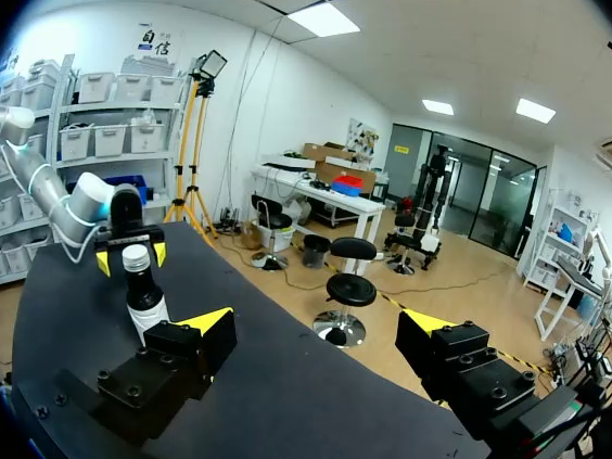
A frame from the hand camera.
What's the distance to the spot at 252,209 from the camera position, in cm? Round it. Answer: 296 centimetres
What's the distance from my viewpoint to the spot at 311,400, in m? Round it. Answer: 0.28 metres
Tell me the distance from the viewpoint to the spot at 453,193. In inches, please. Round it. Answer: 160 inches
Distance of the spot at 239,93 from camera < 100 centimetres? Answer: no
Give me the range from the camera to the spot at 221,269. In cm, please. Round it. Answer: 60 centimetres
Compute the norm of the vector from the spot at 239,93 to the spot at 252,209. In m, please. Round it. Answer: 1.49 metres
